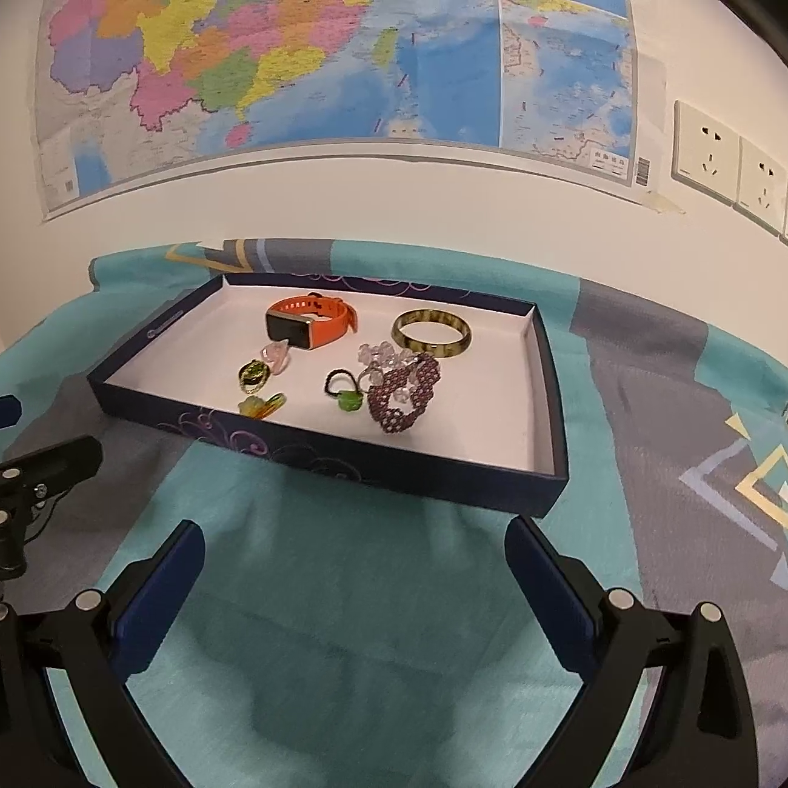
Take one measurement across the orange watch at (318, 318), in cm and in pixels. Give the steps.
Actual span ≈ 7.0 cm
Edges: (267, 331), (354, 310)
Apparent span = √((354 - 267)² + (331 - 310)²) = 89 px
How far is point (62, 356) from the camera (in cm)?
30.1
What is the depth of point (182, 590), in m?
0.089
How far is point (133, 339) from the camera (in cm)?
25.0
